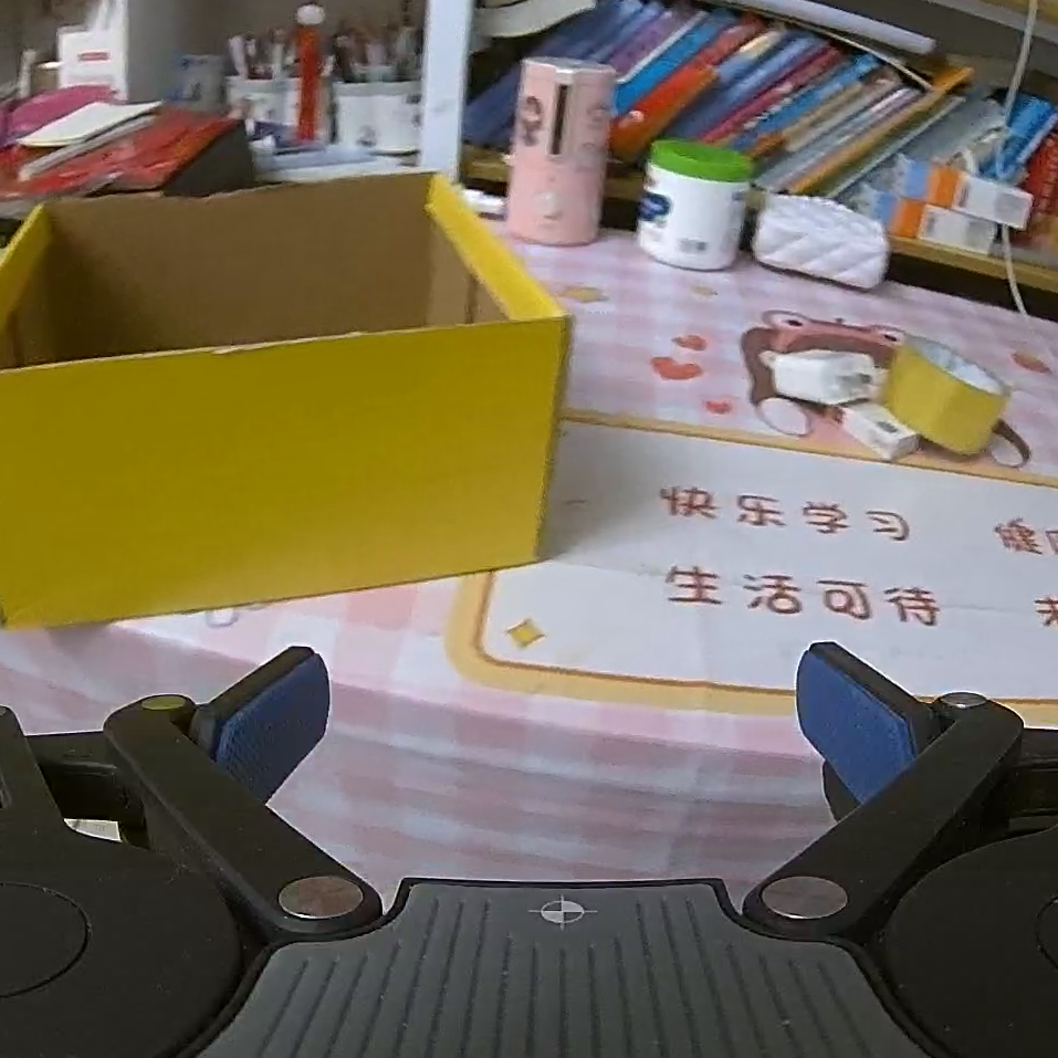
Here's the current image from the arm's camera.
If a depth cutoff kept only the closer of the yellow tape roll and the white quilted pouch, would the yellow tape roll be cut out? -> no
Shove the yellow tape roll away from the green lid: does it go left or right in this picture? -> right
From the viewpoint of someone looking out from the camera, is the yellow tape roll on their left or right? -> right
